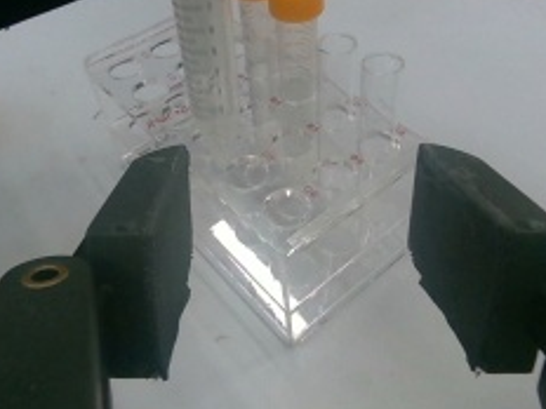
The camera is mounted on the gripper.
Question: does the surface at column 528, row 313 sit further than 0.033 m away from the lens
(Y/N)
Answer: Y

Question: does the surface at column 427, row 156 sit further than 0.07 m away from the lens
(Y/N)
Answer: Y

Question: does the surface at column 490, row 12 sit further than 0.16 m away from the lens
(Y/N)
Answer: Y

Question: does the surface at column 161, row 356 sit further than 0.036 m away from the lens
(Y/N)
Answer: Y

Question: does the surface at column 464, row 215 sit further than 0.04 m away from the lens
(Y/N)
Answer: Y

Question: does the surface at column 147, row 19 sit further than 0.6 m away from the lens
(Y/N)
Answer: N

